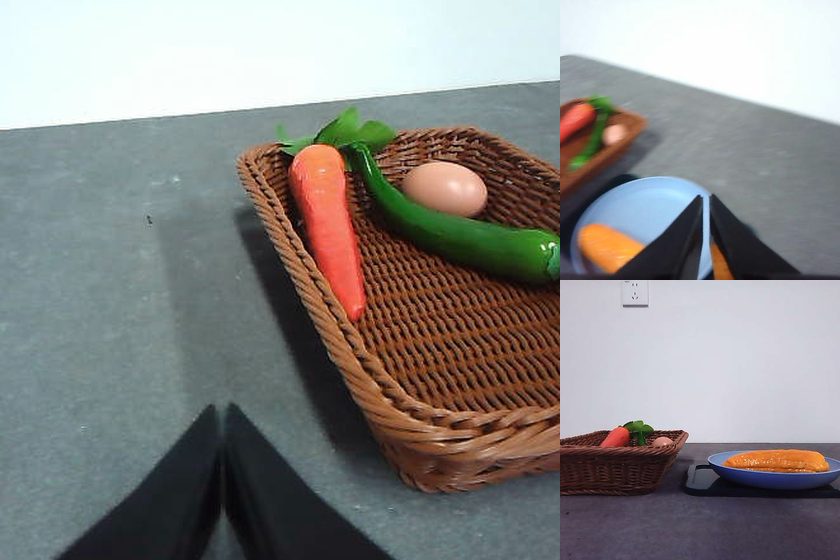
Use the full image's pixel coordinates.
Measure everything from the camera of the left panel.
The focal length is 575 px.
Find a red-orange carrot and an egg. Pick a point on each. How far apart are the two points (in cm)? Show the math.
Red-orange carrot: at (331, 223), depth ≈ 36.2 cm
Egg: at (444, 187), depth ≈ 40.4 cm
Difference in the image plane ≈ 9.2 cm
Depth difference = 40.4 - 36.2 = 4.2 cm
Total distance = √(difference in the image plane² + depth difference²) = √(9.2² + 4.2²) = 10.1 cm
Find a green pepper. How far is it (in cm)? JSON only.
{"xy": [454, 230], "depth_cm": 37.1}
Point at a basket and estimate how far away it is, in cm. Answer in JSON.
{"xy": [468, 345], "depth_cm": 31.5}
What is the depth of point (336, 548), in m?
0.071
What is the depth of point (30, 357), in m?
0.339
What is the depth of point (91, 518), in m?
0.247
